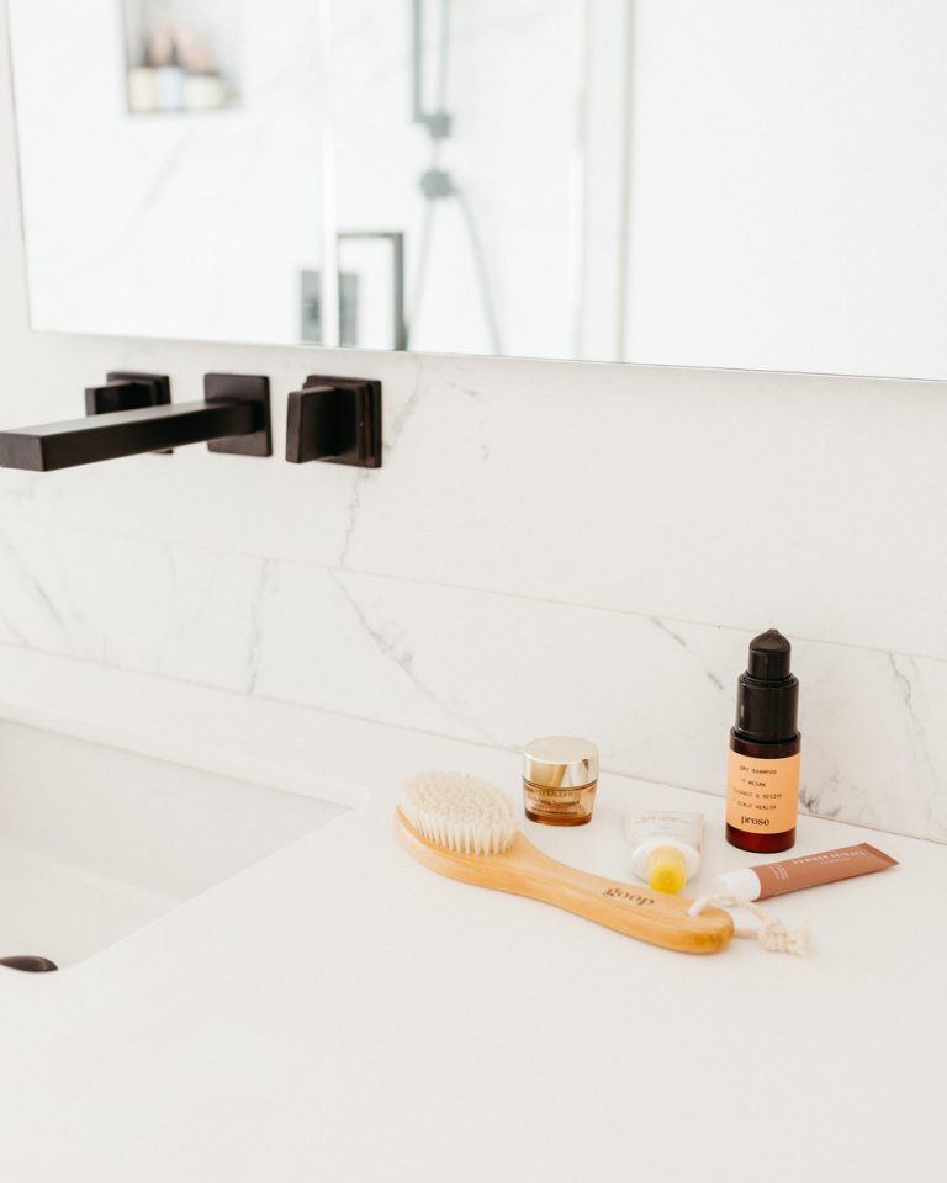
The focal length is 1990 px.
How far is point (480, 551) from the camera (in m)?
1.308
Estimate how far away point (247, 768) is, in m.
1.328
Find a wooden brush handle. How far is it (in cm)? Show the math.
Location: (578, 892)
Edge pixels: (398, 836), (729, 939)
Apparent span = √((729 - 398)² + (939 - 836)²) = 347 px
Actual span ≈ 19.0 cm
Distance = focal length · actual span / apparent span = 1990 · 19.0 / 347 = 109.0 cm
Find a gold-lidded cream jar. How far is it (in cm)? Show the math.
Location: (560, 780)
Edge pixels: (559, 825), (560, 736)
Apparent span = √((560 - 559)² + (825 - 736)²) = 89 px
Actual span ≈ 5.3 cm
Distance = focal length · actual span / apparent span = 1990 · 5.3 / 89 = 118.5 cm
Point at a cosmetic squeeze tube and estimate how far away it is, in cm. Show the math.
Location: (804, 871)
Edge pixels: (717, 889), (897, 859)
Apparent span = √((897 - 717)² + (889 - 859)²) = 182 px
Actual span ≈ 10.3 cm
Distance = focal length · actual span / apparent span = 1990 · 10.3 / 182 = 112.6 cm
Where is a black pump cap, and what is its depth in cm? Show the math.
Location: (767, 691)
Edge pixels: (765, 742), (771, 629)
Apparent span = √((771 - 765)² + (742 - 629)²) = 113 px
Actual span ≈ 6.5 cm
Distance = focal length · actual span / apparent span = 1990 · 6.5 / 113 = 114.5 cm
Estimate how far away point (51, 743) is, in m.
1.450
